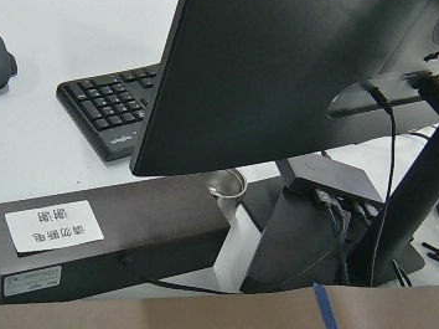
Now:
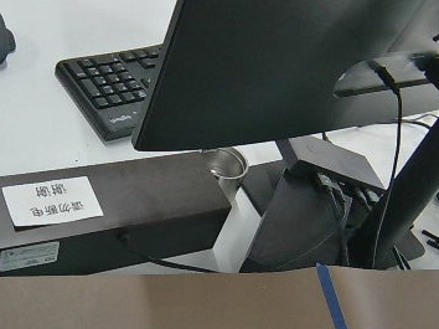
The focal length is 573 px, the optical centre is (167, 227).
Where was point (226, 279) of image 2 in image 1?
[224, 301]
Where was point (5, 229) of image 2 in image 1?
[8, 255]
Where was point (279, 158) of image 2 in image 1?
[278, 174]
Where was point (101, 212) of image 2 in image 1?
[101, 236]
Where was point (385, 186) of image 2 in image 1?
[383, 200]
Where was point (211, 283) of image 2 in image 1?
[209, 305]
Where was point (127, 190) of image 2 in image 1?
[127, 213]
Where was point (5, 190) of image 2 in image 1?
[8, 216]
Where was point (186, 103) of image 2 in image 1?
[181, 130]
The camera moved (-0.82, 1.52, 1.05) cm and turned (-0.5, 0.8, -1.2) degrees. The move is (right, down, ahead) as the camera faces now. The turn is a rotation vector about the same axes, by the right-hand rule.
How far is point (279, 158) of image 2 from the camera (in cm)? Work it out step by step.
In image 1: (278, 174)
Lens distortion: small
Without the rotation = (278, 174) rotated by (0.5, -0.8, 1.2) degrees = (271, 171)
Parallax in y = 171 − 158 = 13 px
Pixels from centre = 171 − 227 = -56 px
Depth = (focal length × move down − pixels from centre × move ahead) / parallax = (573 × 1.52 − (-56) × 1.05) / 13 = (870.96 − (-58.8)) / 13 = 929.76 / 13 = 71.5 cm
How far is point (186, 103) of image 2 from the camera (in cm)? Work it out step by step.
In image 1: (181, 130)
Lens distortion: small
Without the rotation = (181, 130) rotated by (0.5, -0.8, 1.2) degrees = (175, 125)
Parallax in y = 125 − 103 = 22 px
Pixels from centre = 125 − 227 = -102 px
Depth = (focal length × move down − pixels from centre × move ahead) / parallax = (573 × 1.52 − (-102) × 1.05) / 22 = (870.96 − (-107.1)) / 22 = 978.06 / 22 = 44.5 cm
